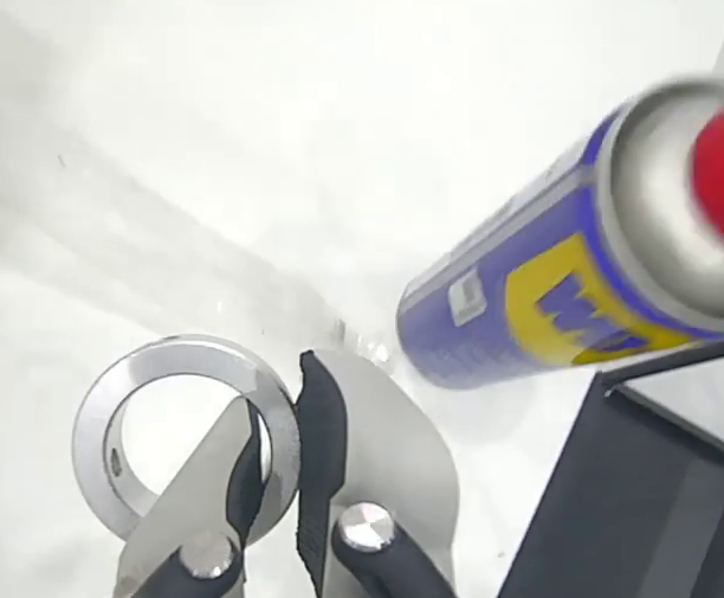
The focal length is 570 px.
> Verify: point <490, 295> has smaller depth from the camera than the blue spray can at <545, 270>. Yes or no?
No
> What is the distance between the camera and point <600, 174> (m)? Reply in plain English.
In camera coordinates, point <600, 174> has a depth of 0.143m.
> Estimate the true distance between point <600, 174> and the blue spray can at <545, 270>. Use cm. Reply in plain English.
Between point <600, 174> and the blue spray can at <545, 270>, the distance is 3.1cm.
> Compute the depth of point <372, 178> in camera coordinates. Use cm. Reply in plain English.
Point <372, 178> lies at roughly 30.4cm from the camera.
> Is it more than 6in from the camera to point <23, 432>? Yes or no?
Yes
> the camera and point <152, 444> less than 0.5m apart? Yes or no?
Yes
